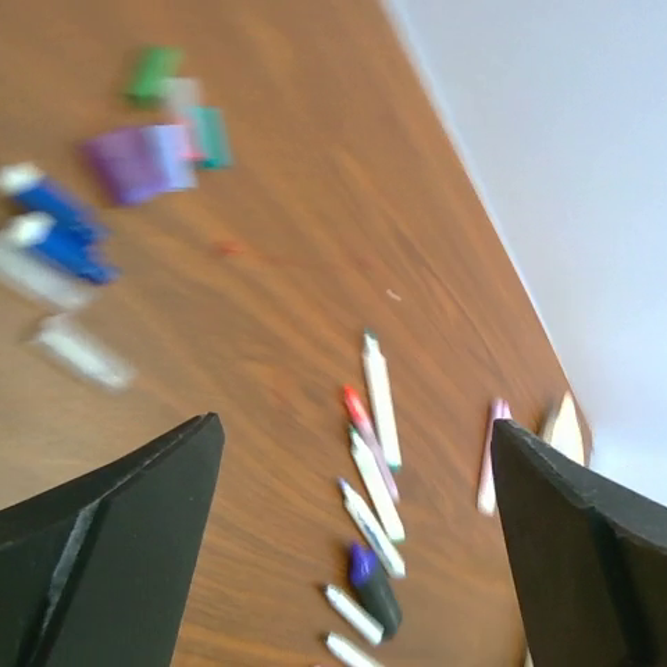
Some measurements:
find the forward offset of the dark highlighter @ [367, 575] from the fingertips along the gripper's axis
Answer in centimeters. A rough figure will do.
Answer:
About 4 centimeters.
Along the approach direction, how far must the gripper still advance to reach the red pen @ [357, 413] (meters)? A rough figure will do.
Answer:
About 0.14 meters.
